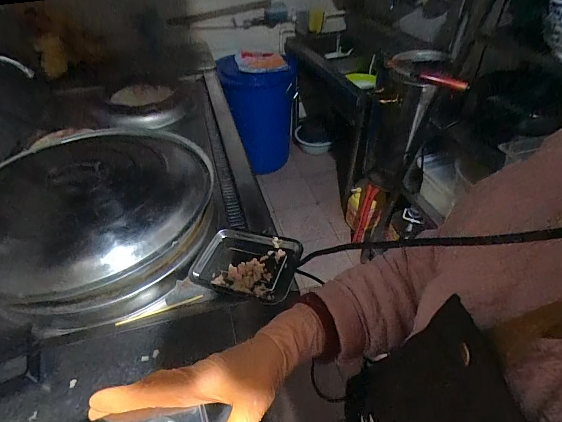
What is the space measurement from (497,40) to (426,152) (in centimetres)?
44.3

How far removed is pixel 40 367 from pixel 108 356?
0.123 metres

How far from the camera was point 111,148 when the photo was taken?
0.888m

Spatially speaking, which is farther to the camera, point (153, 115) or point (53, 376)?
point (153, 115)

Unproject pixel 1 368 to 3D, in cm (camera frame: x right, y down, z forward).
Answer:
(-52.7, 29.8, 59.6)

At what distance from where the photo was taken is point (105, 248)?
2.152 feet

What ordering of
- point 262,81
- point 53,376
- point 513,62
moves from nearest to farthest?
1. point 53,376
2. point 513,62
3. point 262,81

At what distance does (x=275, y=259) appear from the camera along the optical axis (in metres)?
0.819

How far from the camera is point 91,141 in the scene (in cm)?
89.1

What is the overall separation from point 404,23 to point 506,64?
95.0 cm

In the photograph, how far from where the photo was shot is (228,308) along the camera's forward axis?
0.721m

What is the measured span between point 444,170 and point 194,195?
1.037m

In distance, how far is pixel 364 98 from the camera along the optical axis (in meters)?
1.517

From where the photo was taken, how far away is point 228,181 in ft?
3.733

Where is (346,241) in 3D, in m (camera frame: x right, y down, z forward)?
(0.460, 0.215, 2.287)

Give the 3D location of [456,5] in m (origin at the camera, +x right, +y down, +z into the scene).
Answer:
(0.785, -0.916, 1.467)

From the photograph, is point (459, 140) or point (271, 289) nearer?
point (271, 289)

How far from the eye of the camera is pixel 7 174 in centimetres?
74.4

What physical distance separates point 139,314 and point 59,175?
37.1 cm

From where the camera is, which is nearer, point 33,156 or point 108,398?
point 108,398

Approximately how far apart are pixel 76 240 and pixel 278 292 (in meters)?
0.444

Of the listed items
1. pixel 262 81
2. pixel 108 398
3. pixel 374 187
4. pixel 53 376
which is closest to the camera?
pixel 108 398

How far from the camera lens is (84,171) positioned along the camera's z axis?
77.2 cm
